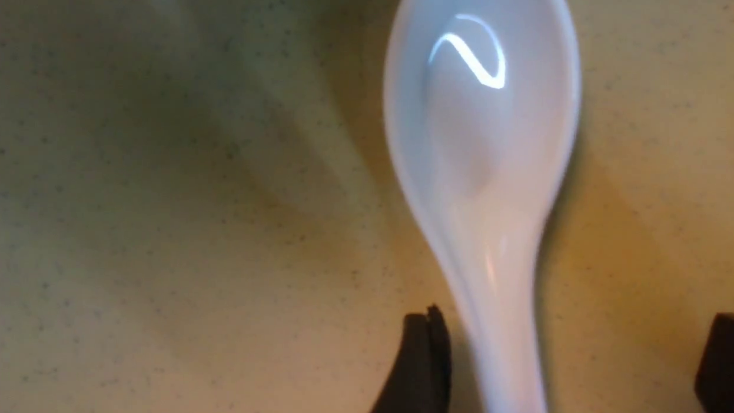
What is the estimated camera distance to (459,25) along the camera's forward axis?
0.117 meters

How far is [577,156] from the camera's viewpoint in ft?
0.396

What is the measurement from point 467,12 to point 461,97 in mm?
18

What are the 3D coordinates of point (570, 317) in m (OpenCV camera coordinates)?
(0.049, 0.027, 0.129)

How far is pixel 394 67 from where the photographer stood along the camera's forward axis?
0.117 metres

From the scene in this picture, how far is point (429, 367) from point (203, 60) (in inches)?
3.10

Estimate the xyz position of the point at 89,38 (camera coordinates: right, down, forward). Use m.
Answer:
(-0.058, -0.035, 0.113)

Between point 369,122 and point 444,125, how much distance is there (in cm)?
1.7

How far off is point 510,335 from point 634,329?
34 millimetres

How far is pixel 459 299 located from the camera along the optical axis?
4.82 inches

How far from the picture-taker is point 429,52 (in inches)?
4.61

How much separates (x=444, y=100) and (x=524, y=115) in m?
0.018

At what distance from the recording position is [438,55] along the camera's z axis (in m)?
0.117

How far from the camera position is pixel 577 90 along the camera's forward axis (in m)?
0.115

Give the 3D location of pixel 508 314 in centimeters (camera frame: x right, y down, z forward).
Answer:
(3.2, 2.5, 12.2)

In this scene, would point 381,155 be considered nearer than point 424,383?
No

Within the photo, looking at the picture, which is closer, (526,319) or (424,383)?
(424,383)

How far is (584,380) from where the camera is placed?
0.438 ft

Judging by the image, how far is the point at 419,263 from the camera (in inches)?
5.09

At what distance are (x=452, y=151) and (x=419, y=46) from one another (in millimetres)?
24
